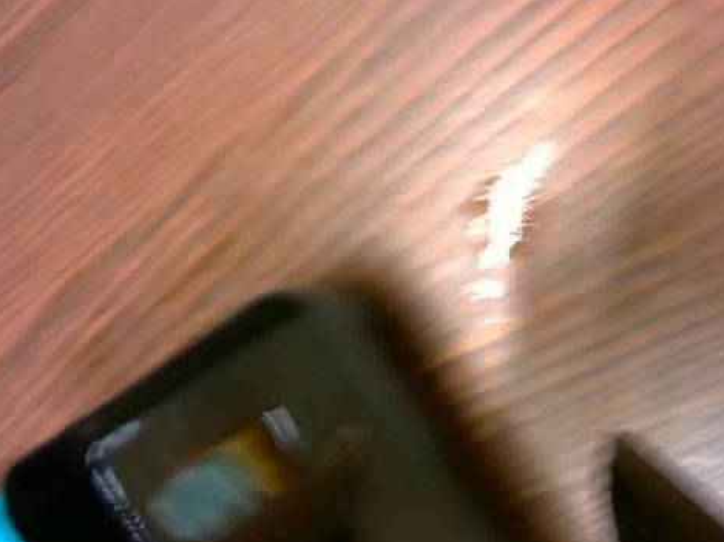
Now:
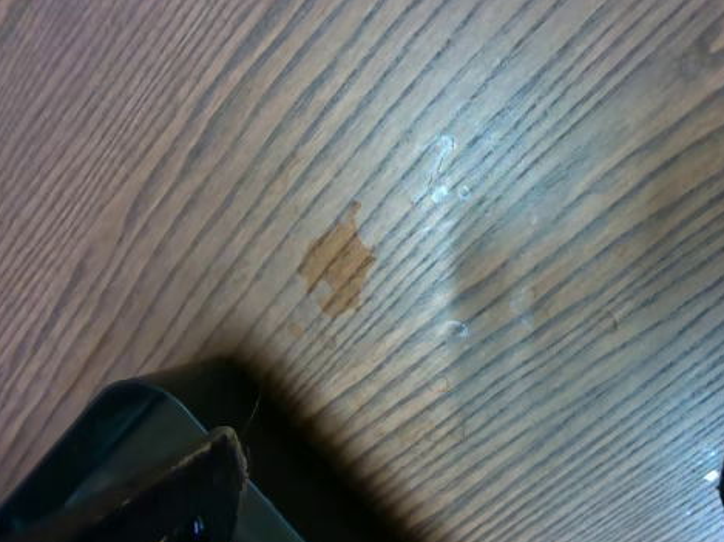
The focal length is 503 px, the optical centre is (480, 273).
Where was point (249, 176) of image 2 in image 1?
[430, 97]
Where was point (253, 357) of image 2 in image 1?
[391, 289]
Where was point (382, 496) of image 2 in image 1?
[495, 455]
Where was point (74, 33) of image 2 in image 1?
out of view
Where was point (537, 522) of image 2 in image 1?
hidden
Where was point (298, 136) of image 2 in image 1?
[497, 64]
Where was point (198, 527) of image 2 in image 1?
on the gripper
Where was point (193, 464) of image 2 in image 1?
on the gripper
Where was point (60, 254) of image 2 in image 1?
[192, 145]
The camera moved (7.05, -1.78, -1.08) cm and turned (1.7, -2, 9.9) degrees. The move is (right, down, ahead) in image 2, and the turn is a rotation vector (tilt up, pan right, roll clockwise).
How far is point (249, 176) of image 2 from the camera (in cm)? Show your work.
Match in image 1: (430, 97)
Lens distortion: small
Without the rotation = (430, 97) rotated by (-1.7, 2, -9.9) degrees = (420, 124)
Disparity in x = 420 - 249 = 171 px
Pixels from centre = 420 - 480 = -60 px
Depth = (focal length × move right - pixels from centre × move ahead) / disparity = (503 × 7.05 - (-60) × (-1.08)) / 171 = (3546.15 - 64.8) / 171 = 3481.35 / 171 = 20.4 cm
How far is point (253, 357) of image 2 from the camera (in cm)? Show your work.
Match in image 1: (391, 289)
Lens distortion: small
Without the rotation = (391, 289) rotated by (-1.7, 2, -9.9) degrees = (414, 317)
Disparity in x = 414 - 253 = 161 px
Pixels from centre = 414 - 480 = -66 px
Depth = (focal length × move right - pixels from centre × move ahead) / disparity = (503 × 7.05 - (-66) × (-1.08)) / 161 = (3546.15 - 71.28) / 161 = 3474.87 / 161 = 21.6 cm
